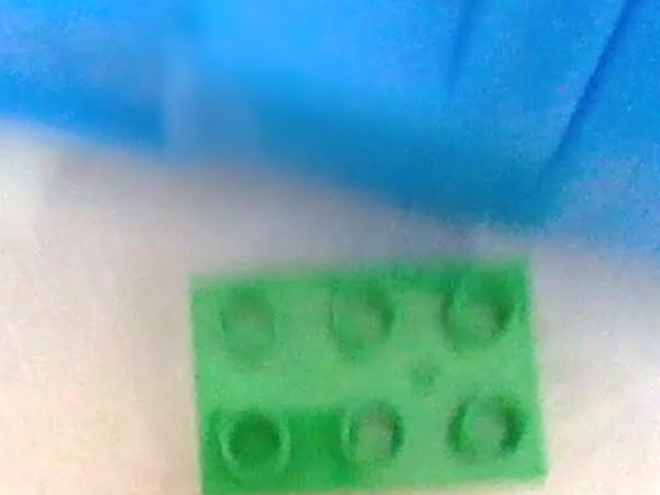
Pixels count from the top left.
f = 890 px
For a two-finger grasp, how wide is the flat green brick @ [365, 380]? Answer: around 3.2 cm
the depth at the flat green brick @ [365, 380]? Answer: around 12.6 cm
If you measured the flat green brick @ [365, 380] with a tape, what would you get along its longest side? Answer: around 4.9 cm
